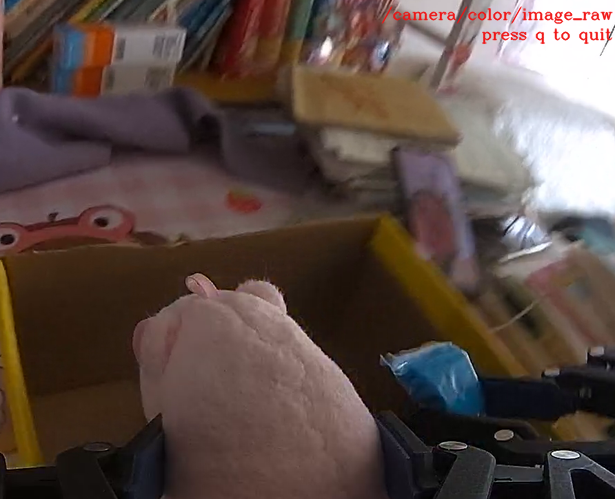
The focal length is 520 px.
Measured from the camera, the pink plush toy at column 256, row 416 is 11 cm away.
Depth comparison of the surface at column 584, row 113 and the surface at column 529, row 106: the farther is the surface at column 584, row 113.
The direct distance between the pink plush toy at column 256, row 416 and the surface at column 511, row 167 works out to 57 cm.
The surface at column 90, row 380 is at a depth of 30 cm.
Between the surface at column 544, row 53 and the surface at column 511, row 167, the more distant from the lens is the surface at column 544, row 53.
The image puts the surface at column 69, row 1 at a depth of 50 cm.
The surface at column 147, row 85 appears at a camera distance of 56 cm.
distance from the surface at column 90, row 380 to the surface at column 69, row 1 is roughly 44 cm
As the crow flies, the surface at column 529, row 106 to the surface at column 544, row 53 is 30 cm.
